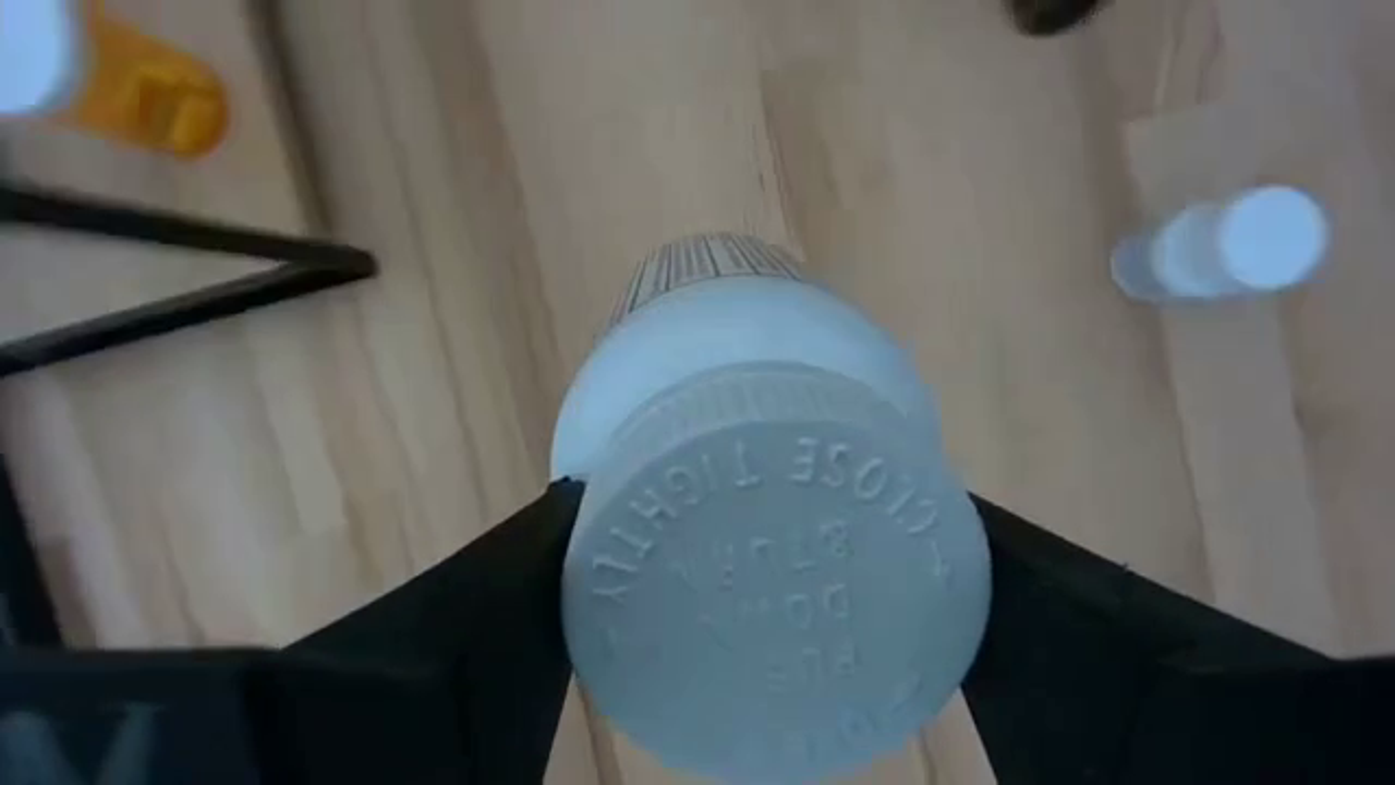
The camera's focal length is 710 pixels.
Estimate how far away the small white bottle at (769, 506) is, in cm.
7.7
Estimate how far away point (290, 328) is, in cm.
32.1
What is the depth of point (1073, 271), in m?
0.297
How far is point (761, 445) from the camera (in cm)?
7.4
